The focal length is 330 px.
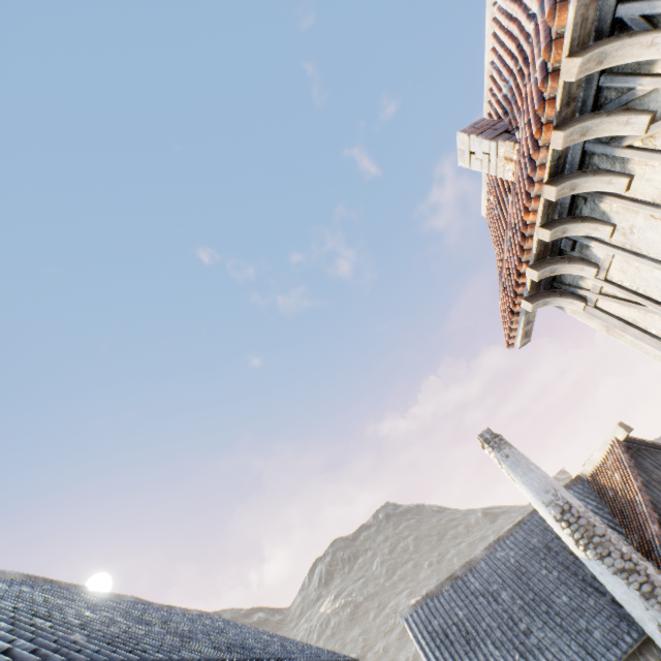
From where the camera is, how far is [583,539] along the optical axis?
8000 millimetres

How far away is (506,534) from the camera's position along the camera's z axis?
1092cm

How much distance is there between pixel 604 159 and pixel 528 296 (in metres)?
1.73

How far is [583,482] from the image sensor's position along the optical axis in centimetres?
1133

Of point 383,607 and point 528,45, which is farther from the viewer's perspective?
point 383,607

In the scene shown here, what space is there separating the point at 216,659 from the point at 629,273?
591cm

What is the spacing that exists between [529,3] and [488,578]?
42.8 feet

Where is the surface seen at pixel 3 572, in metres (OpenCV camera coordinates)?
(-5.37, 3.98, 5.43)

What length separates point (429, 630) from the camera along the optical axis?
31.0 ft

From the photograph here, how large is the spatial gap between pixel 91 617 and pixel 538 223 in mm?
6750

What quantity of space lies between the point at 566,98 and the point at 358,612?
86282 millimetres

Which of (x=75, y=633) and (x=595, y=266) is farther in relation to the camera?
(x=595, y=266)

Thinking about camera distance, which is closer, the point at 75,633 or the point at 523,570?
the point at 75,633

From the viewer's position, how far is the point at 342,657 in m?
8.20

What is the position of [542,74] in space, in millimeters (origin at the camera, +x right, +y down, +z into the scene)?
(1705, -2053, 2654)

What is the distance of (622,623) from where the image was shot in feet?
24.6

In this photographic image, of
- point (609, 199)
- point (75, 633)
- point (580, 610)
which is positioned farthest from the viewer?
point (580, 610)

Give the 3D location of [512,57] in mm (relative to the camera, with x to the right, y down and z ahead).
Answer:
(2426, -3636, 4398)

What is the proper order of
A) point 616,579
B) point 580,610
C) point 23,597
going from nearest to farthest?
point 23,597, point 616,579, point 580,610

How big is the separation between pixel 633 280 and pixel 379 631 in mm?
73385

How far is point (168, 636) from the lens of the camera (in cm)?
398

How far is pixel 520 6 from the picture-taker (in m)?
3.87

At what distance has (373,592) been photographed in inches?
2820
